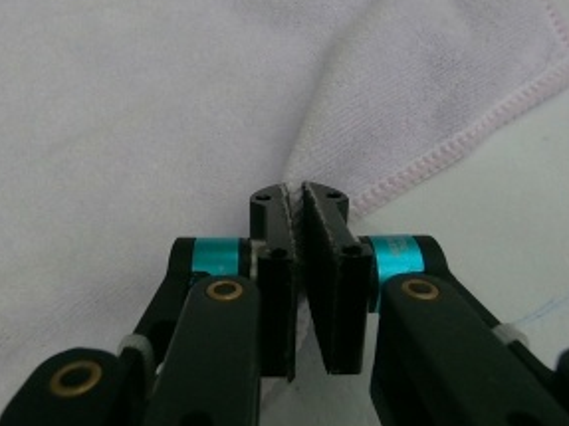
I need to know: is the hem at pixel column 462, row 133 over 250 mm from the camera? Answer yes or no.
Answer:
No.
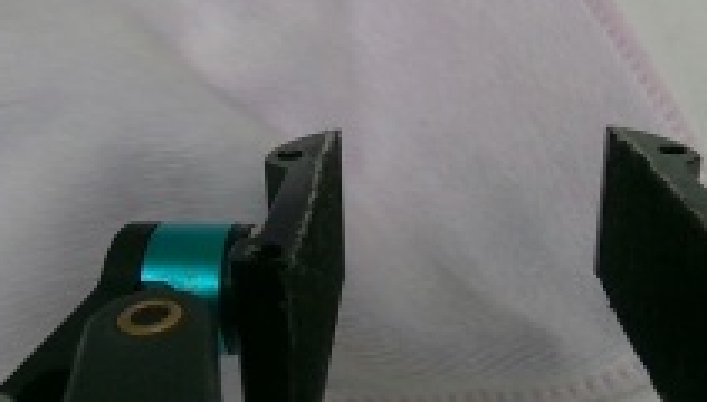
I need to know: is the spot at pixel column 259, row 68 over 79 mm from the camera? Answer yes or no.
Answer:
Yes.
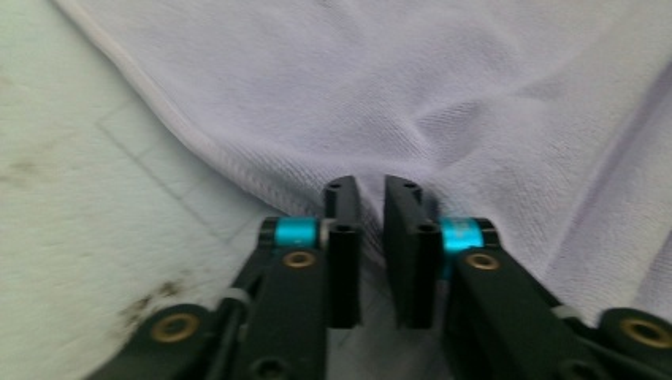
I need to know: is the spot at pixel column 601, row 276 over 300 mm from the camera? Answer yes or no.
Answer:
No.
